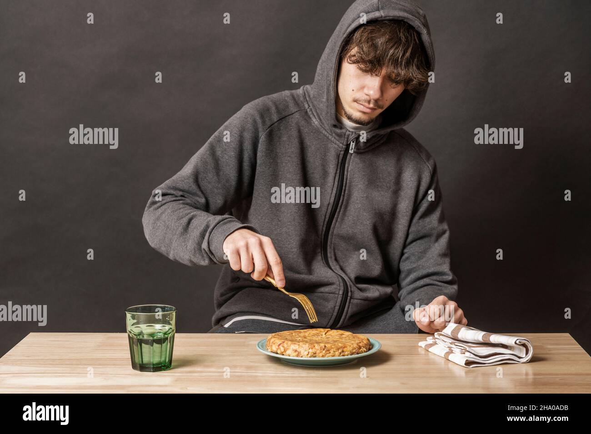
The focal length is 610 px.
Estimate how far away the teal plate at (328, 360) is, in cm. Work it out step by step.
Opposite edges: (257, 348), (380, 348)
True span ~ 22.6 cm
Apparent span = 380 - 257 = 123 px
Distance = focal length * true span / apparent span = 610 * 22.6 / 123 = 112.1 cm
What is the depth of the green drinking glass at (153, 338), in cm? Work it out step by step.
Opposite edges: (150, 304), (150, 372)
True span ~ 12.2 cm
Apparent span = 372 - 304 = 68 px
Distance = focal length * true span / apparent span = 610 * 12.2 / 68 = 109.4 cm
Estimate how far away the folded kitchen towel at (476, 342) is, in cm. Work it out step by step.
Opposite edges: (426, 338), (530, 360)
True span ~ 21.2 cm
Apparent span = sqrt((530 - 426)**2 + (360 - 338)**2) = 106 px
Distance = focal length * true span / apparent span = 610 * 21.2 / 106 = 122.0 cm
